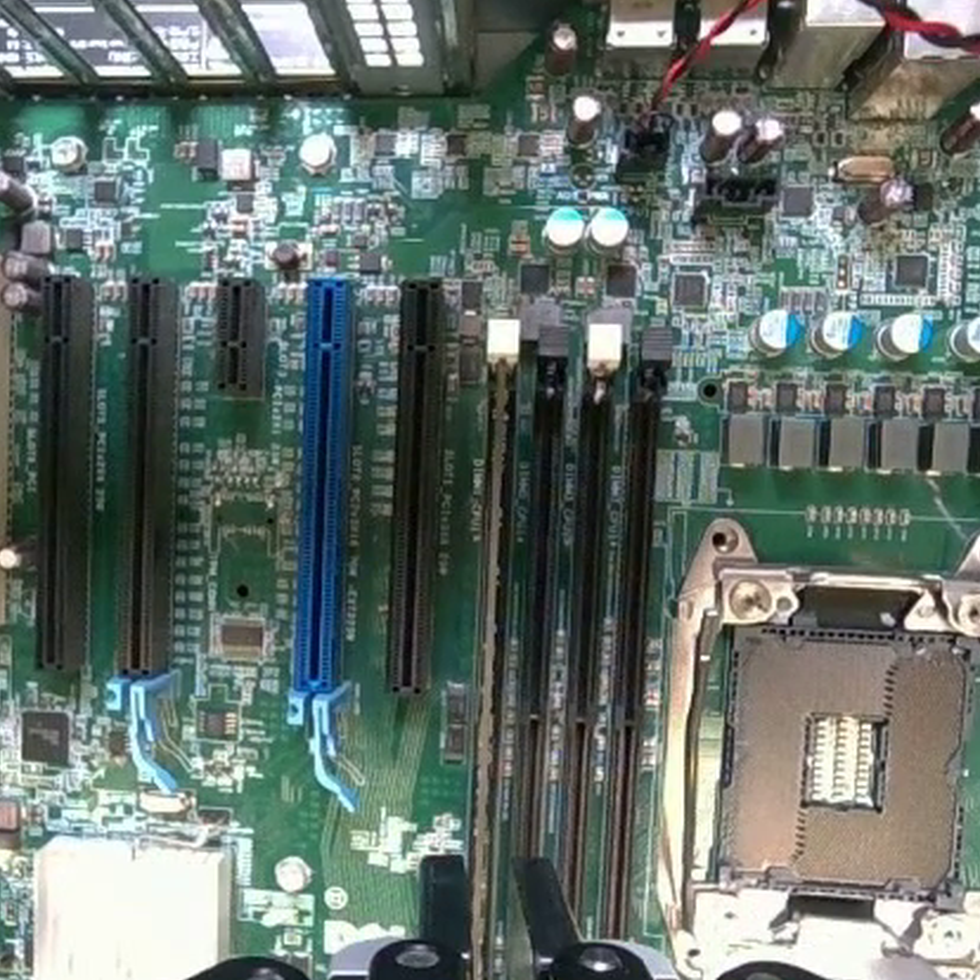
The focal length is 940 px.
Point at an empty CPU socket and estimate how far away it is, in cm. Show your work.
Position in the image: (843, 739)
Edge pixels: (837, 892), (855, 632)
Span in pixels = √((855 - 837)² + (892 - 632)²) = 261 px
True span ≈ 5.8 cm
Depth = focal length × true span / span in pixels = 940 × 5.8 / 261 = 20.9 cm
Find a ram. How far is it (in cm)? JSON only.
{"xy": [493, 668], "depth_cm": 21.0}
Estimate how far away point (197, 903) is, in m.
0.214
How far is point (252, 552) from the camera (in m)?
0.217
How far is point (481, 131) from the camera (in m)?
0.207
